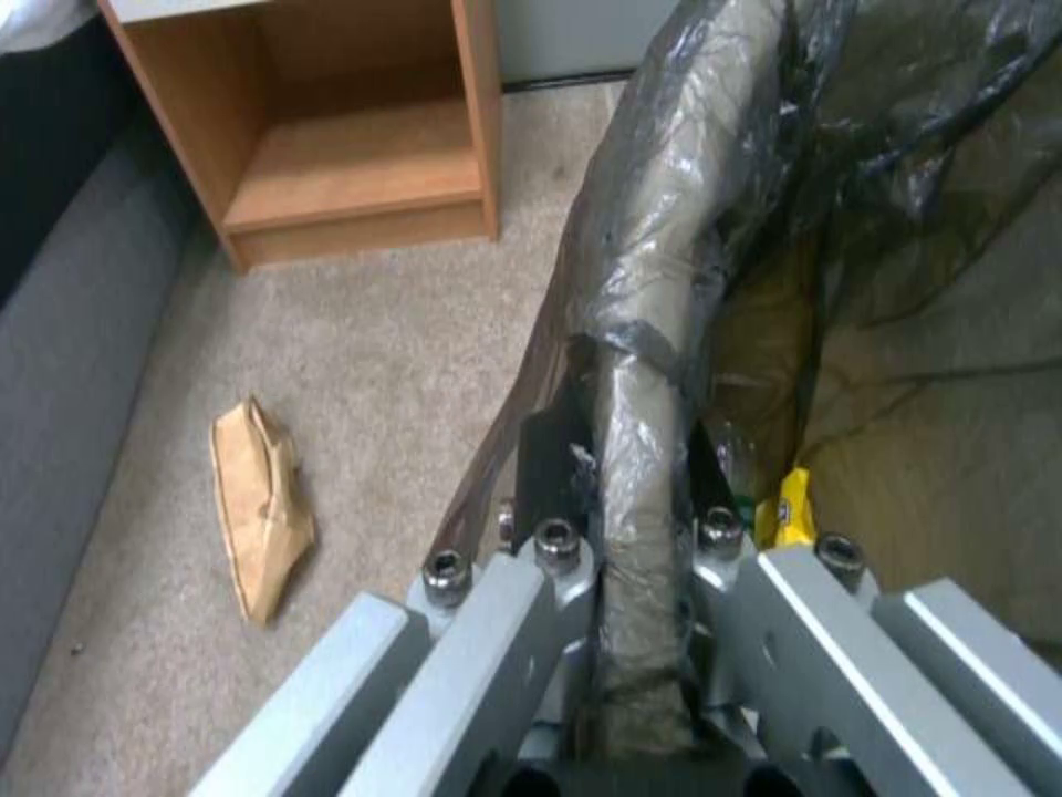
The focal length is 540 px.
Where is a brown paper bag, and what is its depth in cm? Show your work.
Location: (267, 521)
Edges: (220, 519), (301, 501)
Apparent size = √((301 − 220)² + (519 − 501)²) = 83 px
True size ≈ 8.2 cm
Distance = focal length × true size ÷ apparent size = 540 × 8.2 ÷ 83 = 53.3 cm
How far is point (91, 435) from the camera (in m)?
0.613
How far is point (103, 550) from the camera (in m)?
0.597
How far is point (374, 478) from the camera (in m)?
0.609
